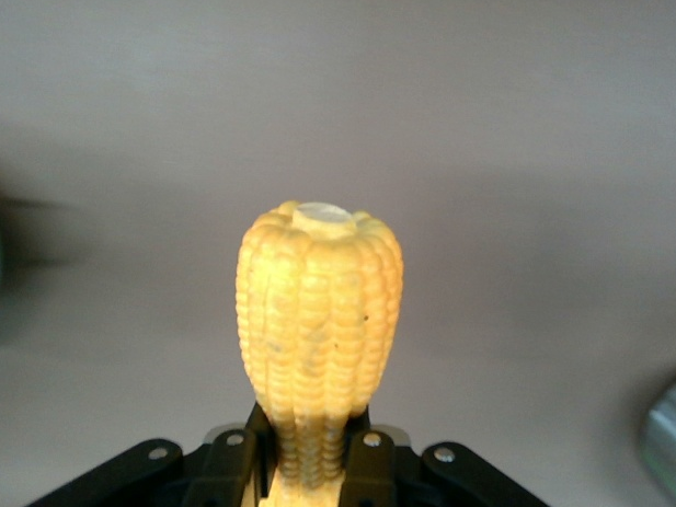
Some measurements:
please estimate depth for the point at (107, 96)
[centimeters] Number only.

40.2

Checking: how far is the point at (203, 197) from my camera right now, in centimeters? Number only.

42.9

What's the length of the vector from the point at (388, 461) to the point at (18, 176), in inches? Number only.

19.1

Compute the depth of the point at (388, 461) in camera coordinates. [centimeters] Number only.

10.8

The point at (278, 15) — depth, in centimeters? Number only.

37.2

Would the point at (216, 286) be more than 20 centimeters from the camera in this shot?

yes

